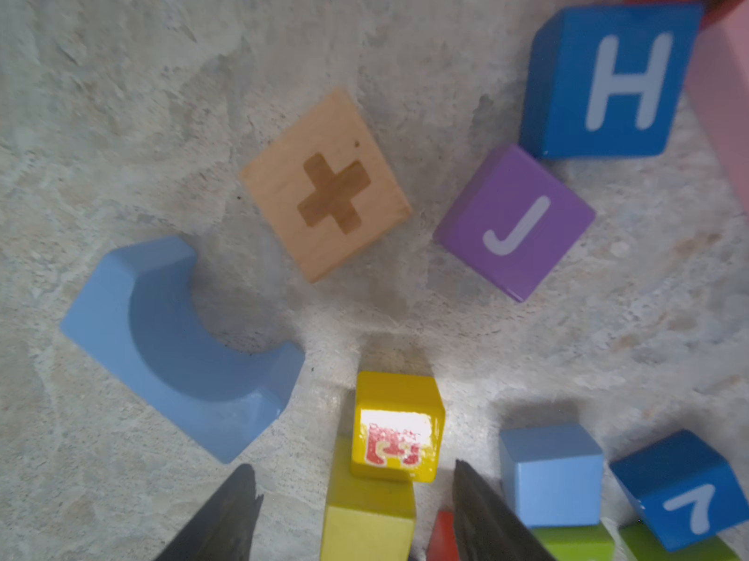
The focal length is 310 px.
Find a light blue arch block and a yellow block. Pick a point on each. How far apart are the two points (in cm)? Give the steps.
Light blue arch block: at (221, 390), depth ≈ 9.3 cm
Yellow block: at (370, 507), depth ≈ 10.0 cm
Gap in the image plane ≈ 5.8 cm
Depth gap = 10.0 − 9.3 = 0.7 cm
Total distance = √(gap in the image plane² + depth gap²) = √(5.8² + 0.7²) = 5.8 cm
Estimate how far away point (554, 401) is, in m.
0.114
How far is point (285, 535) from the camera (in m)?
0.143
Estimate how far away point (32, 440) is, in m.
0.135
